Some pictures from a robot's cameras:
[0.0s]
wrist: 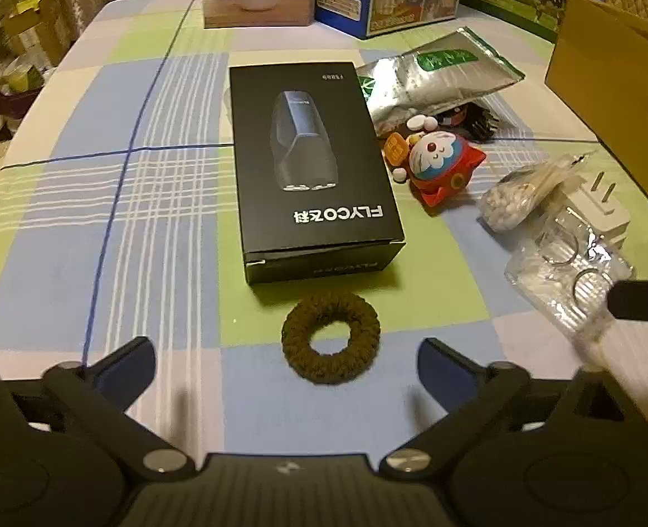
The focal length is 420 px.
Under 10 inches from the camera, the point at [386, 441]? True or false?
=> True
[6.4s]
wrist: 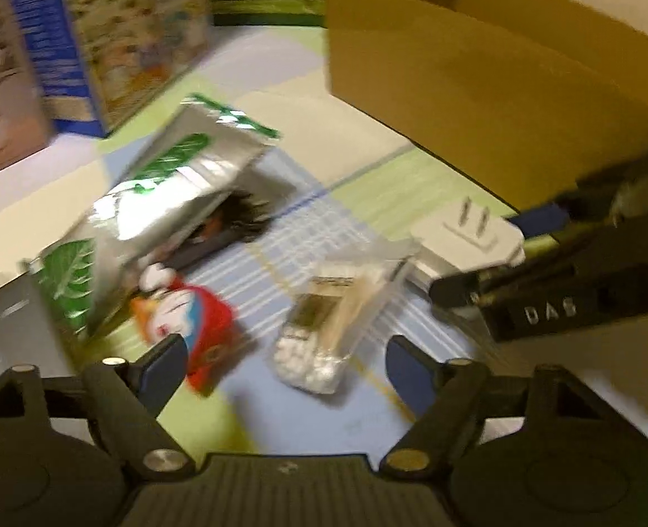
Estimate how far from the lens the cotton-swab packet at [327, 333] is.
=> 7.9 inches
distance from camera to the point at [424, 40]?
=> 10.9 inches
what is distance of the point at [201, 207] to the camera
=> 9.4 inches
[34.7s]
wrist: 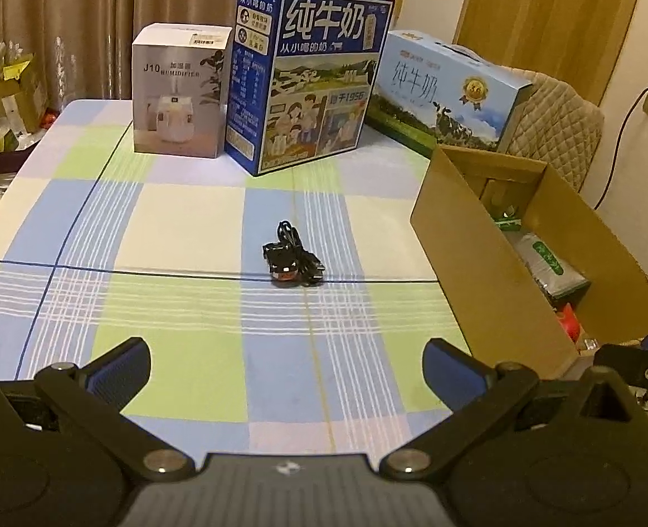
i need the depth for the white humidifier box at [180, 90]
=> 20.6 inches
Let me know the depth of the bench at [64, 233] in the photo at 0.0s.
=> 9.1 inches
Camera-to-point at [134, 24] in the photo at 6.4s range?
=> 13.4 inches
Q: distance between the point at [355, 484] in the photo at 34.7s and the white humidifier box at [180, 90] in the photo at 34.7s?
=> 22.8 inches
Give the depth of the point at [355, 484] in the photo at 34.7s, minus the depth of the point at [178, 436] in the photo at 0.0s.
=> -4.4 inches
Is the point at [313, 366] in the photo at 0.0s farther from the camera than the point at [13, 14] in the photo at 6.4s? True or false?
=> False
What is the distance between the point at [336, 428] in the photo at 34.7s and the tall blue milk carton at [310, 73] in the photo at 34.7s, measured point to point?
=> 17.6 inches
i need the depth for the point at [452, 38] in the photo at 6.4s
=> 10.1 inches
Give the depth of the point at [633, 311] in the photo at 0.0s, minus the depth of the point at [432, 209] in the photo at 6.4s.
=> -5.1 inches
